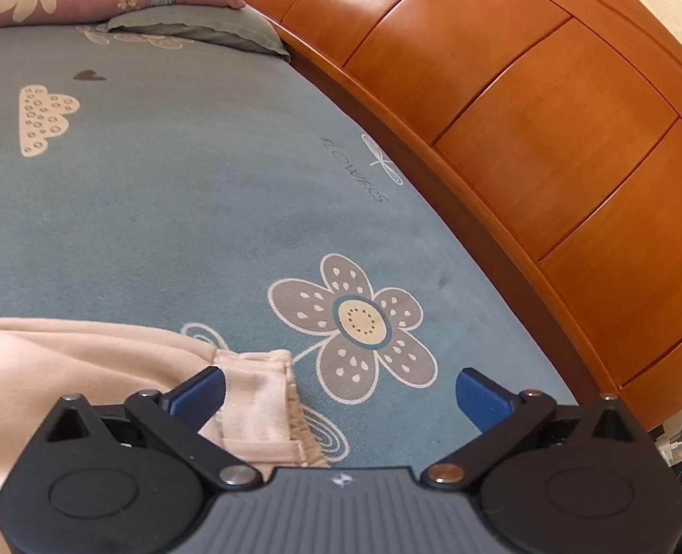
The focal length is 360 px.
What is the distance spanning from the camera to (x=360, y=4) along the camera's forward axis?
0.571 metres

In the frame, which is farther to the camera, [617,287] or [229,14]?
[229,14]

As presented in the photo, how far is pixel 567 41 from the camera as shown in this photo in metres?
0.401

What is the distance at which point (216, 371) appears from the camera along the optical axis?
0.125 metres

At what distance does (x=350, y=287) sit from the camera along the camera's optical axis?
31.5 centimetres

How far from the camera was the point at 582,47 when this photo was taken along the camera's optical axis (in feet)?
1.281

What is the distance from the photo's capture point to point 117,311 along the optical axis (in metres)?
0.178

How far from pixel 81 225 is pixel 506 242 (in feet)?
1.669

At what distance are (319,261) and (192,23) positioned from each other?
548mm

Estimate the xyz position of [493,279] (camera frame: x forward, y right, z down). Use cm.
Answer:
(50.8, 23.3, 0.3)

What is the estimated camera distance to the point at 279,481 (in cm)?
5.8

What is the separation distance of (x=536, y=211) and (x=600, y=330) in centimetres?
21.2

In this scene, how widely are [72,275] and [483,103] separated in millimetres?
575

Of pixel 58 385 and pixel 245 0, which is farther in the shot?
pixel 245 0

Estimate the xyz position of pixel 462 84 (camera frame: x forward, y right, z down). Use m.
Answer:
(0.500, 0.200, -0.319)

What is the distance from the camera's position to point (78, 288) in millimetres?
168
